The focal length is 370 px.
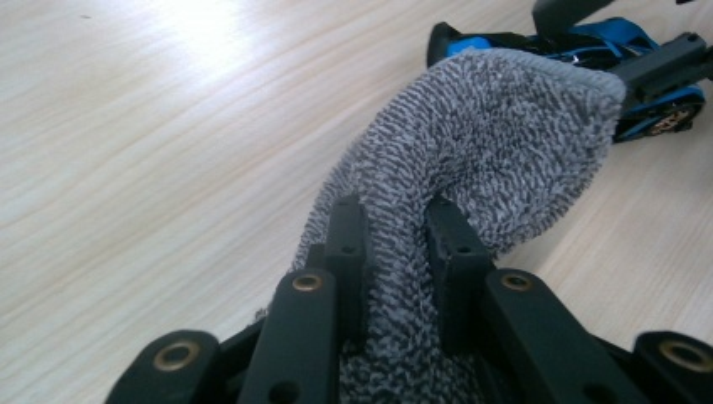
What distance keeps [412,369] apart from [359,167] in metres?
0.045

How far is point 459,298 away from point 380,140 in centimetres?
4.0

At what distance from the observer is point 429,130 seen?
8.5 cm

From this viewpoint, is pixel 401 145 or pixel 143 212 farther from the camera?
pixel 143 212

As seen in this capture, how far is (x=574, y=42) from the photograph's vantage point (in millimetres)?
172

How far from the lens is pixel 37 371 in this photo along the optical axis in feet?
0.414

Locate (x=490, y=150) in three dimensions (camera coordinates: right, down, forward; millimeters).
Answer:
(32, -13, 88)

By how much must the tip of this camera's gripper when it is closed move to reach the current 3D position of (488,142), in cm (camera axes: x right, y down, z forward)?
(2.2, -2.2, -2.6)

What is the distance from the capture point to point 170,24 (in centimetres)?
21.1

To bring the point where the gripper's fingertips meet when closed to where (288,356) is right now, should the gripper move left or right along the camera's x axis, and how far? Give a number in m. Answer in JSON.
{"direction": "left", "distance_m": 0.019}

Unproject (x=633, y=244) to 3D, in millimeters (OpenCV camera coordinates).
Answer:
(124, 19, 162)

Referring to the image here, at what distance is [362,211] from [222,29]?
0.606 feet

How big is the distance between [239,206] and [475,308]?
11.9 cm

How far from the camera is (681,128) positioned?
0.624ft

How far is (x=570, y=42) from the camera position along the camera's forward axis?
17.2 cm

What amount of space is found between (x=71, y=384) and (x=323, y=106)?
0.501ft

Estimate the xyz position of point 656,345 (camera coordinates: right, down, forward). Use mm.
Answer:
(45, 21, 54)

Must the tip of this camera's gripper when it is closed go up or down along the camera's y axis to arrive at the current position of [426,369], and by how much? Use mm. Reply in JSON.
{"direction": "down", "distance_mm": 24}

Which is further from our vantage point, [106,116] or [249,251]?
[106,116]

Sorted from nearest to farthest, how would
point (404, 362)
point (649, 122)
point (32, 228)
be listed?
point (404, 362), point (32, 228), point (649, 122)

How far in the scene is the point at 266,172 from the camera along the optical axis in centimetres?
16.9

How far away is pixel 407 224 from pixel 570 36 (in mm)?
162

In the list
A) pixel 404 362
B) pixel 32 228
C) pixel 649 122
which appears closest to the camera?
pixel 404 362

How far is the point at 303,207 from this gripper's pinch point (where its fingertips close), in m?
0.058

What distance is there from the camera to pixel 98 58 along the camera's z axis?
0.196 metres

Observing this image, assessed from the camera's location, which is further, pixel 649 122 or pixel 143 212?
pixel 649 122

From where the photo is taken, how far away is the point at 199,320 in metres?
0.137
